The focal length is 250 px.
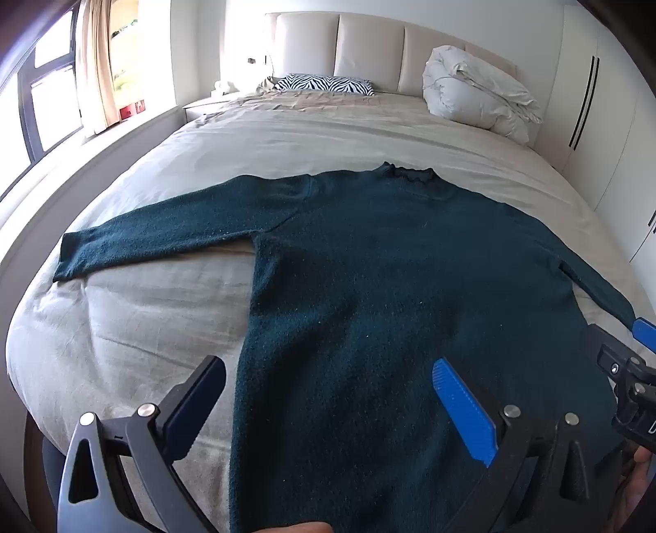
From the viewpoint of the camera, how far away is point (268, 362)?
0.667ft

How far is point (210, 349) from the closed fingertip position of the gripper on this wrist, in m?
0.139

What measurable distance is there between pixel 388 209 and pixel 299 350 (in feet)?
0.842

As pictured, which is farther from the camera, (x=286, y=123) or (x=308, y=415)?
(x=286, y=123)

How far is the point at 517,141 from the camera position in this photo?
3.292ft

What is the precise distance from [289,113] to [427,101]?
43.78 inches

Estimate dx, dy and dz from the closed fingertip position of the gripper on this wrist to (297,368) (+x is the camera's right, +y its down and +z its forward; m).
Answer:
(-0.024, 0.040, 0.076)

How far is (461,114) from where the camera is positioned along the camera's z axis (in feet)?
3.305

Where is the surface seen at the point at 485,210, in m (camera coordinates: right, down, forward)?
(0.309, -0.138, 0.407)

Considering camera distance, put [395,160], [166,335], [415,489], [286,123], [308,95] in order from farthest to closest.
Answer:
[308,95] → [286,123] → [395,160] → [166,335] → [415,489]

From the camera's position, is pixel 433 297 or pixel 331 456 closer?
pixel 331 456

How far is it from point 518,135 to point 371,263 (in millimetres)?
1532

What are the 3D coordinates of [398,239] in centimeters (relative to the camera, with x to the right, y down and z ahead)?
(9.6, -5.7, 32.6)

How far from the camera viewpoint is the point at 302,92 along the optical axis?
1.199 meters

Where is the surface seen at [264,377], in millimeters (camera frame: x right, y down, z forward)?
(-52, 80, 195)

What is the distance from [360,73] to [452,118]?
34.60 inches

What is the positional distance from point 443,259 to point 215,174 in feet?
1.404

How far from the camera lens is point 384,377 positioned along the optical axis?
0.206 meters

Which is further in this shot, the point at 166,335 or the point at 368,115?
the point at 368,115

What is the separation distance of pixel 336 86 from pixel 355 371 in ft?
5.663

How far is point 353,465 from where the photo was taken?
0.155 metres

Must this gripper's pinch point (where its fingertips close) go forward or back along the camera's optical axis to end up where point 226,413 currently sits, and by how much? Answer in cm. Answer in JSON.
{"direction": "forward", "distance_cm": 4.6}

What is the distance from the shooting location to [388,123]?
0.754 m

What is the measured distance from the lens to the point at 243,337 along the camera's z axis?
0.223 meters

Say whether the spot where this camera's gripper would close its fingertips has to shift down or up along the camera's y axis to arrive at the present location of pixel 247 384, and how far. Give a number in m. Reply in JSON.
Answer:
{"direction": "down", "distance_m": 0.051}

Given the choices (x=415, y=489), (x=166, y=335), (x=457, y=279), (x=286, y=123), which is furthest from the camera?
(x=286, y=123)

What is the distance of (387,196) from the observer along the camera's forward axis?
389 millimetres
